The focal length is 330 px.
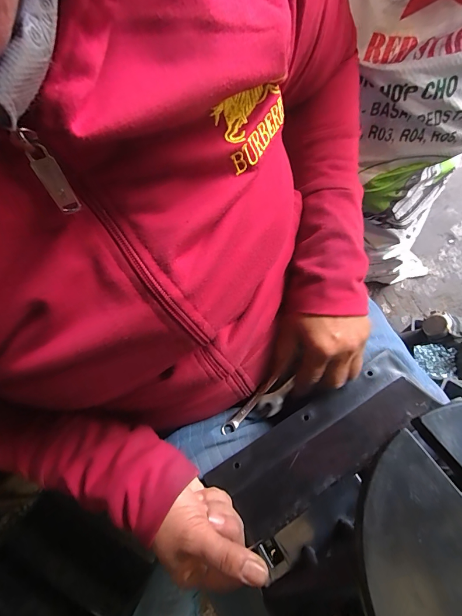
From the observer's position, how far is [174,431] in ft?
1.177

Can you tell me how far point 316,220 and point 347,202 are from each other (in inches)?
1.42

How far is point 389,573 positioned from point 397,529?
0.047 ft

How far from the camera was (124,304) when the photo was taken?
0.185 meters

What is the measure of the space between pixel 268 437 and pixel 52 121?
31.6 cm

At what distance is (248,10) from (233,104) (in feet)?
0.136

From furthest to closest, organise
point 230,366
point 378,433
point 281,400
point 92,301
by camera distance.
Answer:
point 281,400
point 378,433
point 230,366
point 92,301

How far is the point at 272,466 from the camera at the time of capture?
0.329 meters

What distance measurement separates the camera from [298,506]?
29.2cm

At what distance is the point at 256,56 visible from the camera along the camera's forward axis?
0.153 m

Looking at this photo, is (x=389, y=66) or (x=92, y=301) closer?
(x=92, y=301)

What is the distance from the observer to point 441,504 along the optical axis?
125 mm

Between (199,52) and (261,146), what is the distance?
0.211ft

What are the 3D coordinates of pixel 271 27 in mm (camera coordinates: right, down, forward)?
(19, -131, 154)

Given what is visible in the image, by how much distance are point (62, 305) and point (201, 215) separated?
3.48 inches

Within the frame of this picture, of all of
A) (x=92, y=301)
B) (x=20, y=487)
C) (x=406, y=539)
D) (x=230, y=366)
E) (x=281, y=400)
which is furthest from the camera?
(x=20, y=487)

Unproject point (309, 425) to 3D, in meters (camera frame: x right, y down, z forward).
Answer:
(0.082, 0.123, 0.344)

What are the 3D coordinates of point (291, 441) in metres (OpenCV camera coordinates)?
(0.062, 0.137, 0.336)

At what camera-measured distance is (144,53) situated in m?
0.139

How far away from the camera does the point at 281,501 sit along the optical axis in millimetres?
302

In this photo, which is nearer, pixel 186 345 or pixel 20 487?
pixel 186 345

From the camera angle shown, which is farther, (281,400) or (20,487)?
(20,487)

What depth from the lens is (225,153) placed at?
0.598 feet
